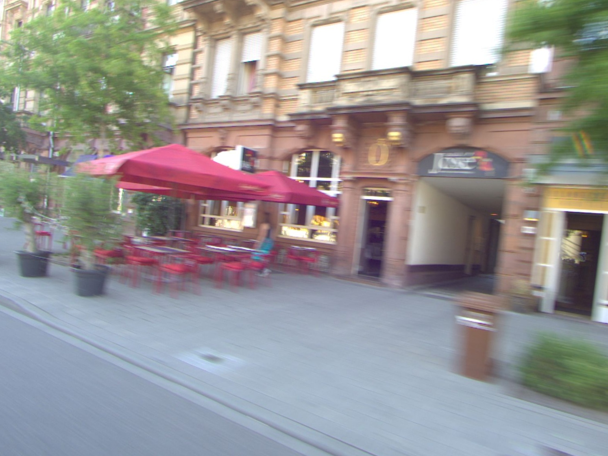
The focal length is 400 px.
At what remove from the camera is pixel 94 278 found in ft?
21.3

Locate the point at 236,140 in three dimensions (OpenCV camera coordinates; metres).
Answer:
(-2.32, -2.92, 14.26)

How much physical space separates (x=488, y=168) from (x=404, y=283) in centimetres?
362

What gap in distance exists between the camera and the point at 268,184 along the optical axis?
33.7ft

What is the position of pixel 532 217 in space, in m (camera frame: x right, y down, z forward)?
(5.32, -0.23, 9.02)

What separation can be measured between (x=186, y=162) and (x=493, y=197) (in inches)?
386

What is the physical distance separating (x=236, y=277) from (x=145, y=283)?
205cm

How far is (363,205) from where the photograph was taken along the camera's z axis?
40.2 feet

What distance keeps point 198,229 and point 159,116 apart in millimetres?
5700

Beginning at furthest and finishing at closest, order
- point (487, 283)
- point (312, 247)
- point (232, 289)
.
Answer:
point (487, 283), point (312, 247), point (232, 289)

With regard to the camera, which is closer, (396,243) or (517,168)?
(517,168)

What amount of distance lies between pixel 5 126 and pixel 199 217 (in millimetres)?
7997

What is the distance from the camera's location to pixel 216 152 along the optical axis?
16.0 metres

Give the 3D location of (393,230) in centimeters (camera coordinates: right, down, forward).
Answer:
(244, 6, 1081)

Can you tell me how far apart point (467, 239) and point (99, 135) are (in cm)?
1513

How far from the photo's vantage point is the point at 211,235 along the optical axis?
14.0 m

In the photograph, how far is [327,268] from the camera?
40.6 feet

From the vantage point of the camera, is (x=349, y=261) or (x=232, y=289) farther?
(x=349, y=261)

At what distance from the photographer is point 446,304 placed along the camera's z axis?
9082 millimetres

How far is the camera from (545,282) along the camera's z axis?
9.18m

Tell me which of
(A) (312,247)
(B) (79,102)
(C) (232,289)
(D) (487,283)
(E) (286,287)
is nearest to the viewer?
(C) (232,289)

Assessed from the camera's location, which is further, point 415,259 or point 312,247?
point 312,247

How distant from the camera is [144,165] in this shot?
684 centimetres
